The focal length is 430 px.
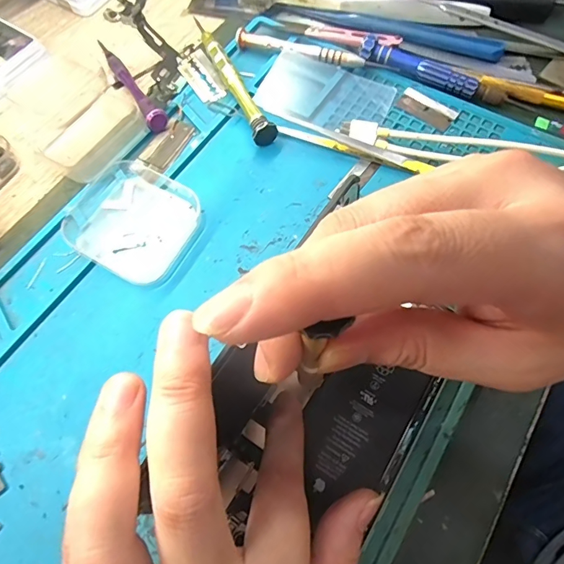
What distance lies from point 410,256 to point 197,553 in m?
0.098

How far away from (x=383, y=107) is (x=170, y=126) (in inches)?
5.61

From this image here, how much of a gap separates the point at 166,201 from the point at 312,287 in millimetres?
193

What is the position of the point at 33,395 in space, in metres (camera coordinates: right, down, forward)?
(-0.125, 0.057, 0.214)

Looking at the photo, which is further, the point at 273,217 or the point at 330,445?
the point at 273,217

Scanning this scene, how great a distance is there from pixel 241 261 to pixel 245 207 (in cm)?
3.6

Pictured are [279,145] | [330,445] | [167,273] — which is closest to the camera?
[330,445]

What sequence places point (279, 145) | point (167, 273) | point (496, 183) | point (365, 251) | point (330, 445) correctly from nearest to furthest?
1. point (365, 251)
2. point (496, 183)
3. point (330, 445)
4. point (167, 273)
5. point (279, 145)

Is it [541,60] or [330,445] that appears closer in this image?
[330,445]

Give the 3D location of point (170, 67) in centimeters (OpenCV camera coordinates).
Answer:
(-7.8, -15.0, 29.9)

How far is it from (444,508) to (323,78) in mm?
266

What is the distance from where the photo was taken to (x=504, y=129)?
10.78 inches

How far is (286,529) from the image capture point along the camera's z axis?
0.480ft

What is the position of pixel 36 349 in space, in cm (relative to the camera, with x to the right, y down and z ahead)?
(-12.9, 3.6, 22.4)

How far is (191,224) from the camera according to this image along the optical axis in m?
0.253

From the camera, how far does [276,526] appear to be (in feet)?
0.483

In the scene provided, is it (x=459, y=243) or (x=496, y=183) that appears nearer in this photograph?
(x=459, y=243)

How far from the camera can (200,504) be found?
11.6cm

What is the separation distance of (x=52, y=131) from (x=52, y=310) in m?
0.135

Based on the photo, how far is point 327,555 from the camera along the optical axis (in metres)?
0.154

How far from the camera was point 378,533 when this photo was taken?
7.26 inches

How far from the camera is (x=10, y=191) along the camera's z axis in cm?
27.3

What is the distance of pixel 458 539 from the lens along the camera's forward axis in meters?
0.186
